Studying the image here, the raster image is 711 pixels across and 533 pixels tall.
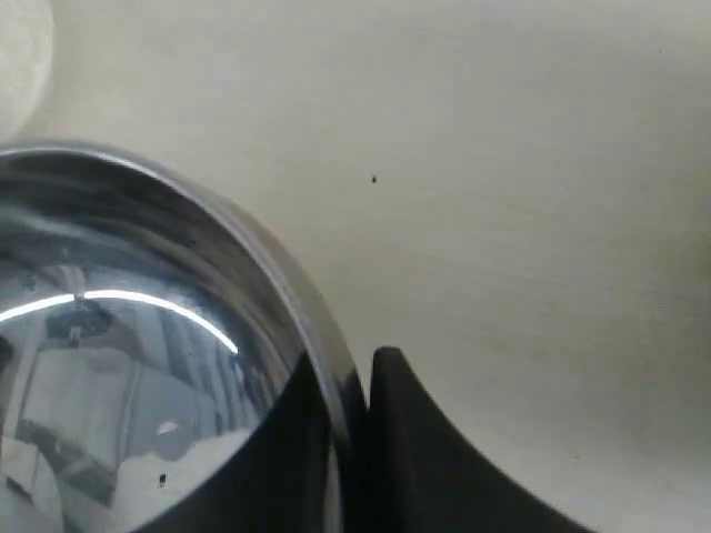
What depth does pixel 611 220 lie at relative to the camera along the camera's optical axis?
15.8 cm

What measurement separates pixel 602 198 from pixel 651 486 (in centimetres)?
7.9

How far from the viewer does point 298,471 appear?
7.2cm

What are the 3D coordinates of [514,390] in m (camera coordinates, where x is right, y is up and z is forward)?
(0.046, -0.042, 0.158)

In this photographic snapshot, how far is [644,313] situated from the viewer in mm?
153

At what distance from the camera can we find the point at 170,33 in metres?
0.21

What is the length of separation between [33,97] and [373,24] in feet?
0.45

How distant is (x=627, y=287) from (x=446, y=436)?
3.85 inches

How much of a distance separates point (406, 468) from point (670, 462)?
4.29 inches

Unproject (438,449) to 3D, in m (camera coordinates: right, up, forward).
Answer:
(0.012, -0.029, 0.078)

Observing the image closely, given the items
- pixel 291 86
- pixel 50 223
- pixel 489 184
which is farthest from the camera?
pixel 291 86

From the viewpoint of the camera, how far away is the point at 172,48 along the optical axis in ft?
0.68

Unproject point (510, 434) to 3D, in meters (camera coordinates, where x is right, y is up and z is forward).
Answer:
(0.044, -0.054, 0.157)

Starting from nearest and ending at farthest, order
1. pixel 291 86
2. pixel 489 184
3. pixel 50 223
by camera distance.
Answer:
pixel 50 223
pixel 489 184
pixel 291 86

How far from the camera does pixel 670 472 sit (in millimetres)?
145

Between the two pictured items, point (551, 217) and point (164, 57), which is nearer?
point (551, 217)

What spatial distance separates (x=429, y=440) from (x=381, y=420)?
0.01 metres

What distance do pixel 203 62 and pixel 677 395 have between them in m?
0.18

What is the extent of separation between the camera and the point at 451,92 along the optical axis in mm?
176

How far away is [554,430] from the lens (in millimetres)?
154

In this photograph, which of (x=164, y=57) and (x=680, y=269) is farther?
(x=164, y=57)

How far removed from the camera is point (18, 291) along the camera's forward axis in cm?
14.7

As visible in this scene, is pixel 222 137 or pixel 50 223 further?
pixel 222 137
